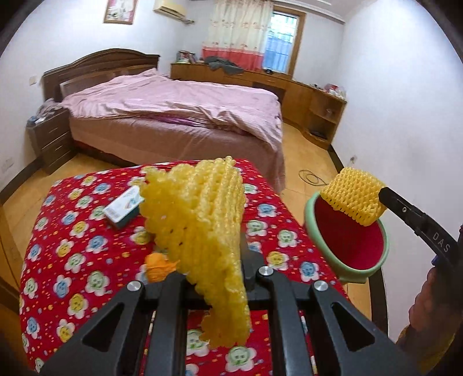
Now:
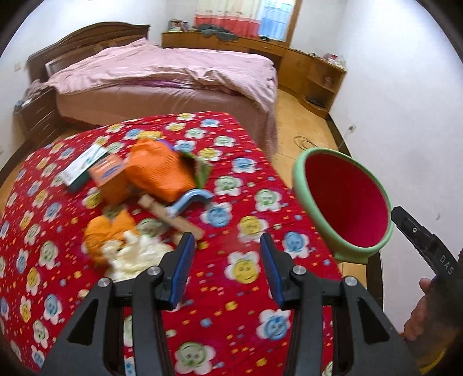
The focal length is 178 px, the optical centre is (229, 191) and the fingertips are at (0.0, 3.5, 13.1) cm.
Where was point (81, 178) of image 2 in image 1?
[128, 216]
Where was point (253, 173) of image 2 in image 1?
[275, 217]
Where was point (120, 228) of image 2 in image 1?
[176, 263]
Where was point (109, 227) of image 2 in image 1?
[165, 261]
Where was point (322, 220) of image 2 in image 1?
[328, 251]
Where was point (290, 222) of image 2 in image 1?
[304, 254]
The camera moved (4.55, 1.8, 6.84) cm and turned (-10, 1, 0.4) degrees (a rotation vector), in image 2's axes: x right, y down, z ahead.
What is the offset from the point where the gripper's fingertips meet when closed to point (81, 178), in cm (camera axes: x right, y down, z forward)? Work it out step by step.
In image 1: (128, 216)
Lens distortion: too large to triangulate
Estimated depth ≈ 20.2 cm
Right of the camera ≈ -22.6 cm
Down from the camera ≈ -2.0 cm
From the fingertips = (right, down, depth) - fingertips = (-22.6, -2.0, 20.2) - (0.0, 3.5, 13.1) = (-22.6, -5.5, 7.1) cm
If I closed now, would that point be between the fingertips? no
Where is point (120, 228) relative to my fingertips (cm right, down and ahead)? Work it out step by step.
In image 1: (176, 263)
Lens distortion: too large to triangulate
Estimated depth ≈ 16.5 cm
Right of the camera ≈ -11.8 cm
Down from the camera ≈ 4.1 cm
From the fingertips = (right, down, depth) - fingertips = (-11.8, 4.1, 16.5) - (0.0, 3.5, 13.1) = (-11.8, 0.6, 3.4) cm
If I closed now, would that point be between the fingertips? no
